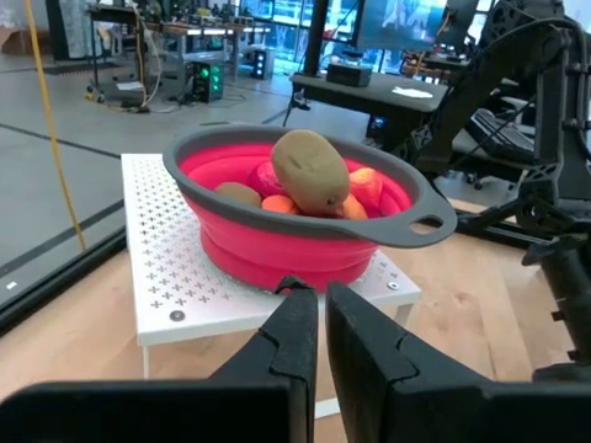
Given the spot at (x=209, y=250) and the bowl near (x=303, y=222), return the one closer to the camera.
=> The bowl near (x=303, y=222).
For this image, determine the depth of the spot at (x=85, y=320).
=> 41.3 centimetres.
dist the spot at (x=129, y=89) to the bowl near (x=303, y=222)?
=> 470.3 centimetres.
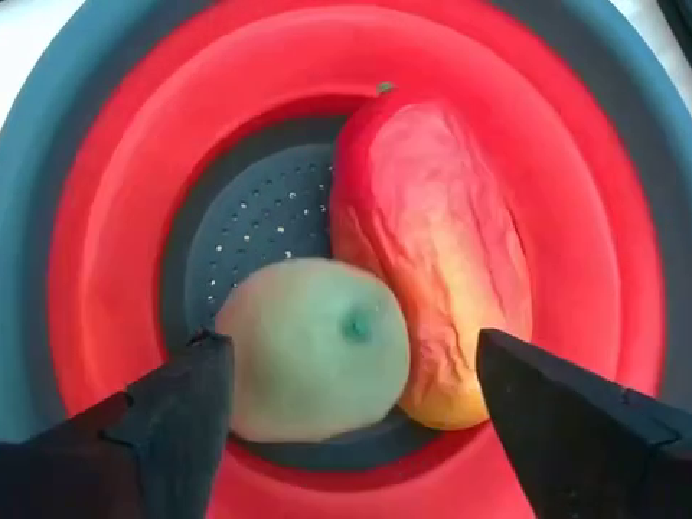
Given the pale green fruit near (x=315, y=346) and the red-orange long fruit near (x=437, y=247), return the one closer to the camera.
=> The pale green fruit.
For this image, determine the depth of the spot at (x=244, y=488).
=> 14.0 centimetres.
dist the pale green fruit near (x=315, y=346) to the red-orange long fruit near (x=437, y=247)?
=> 4.9 centimetres.
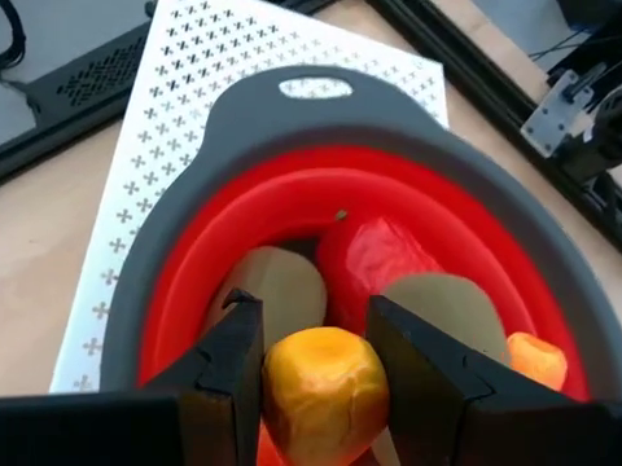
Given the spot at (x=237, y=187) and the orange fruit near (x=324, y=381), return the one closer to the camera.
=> The orange fruit near (x=324, y=381).
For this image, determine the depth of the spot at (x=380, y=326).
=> 9.4 centimetres.
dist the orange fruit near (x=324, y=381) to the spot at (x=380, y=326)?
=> 1.9 centimetres.
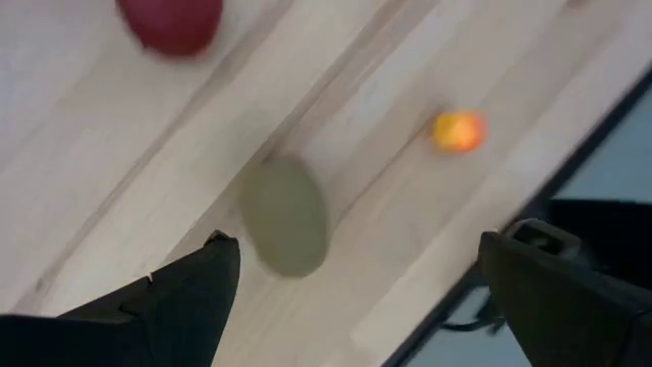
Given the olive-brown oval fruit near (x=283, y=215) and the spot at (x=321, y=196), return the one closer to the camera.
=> The olive-brown oval fruit near (x=283, y=215).
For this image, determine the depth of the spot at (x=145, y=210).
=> 19.1 centimetres.
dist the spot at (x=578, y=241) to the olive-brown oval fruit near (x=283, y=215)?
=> 19.4 centimetres.
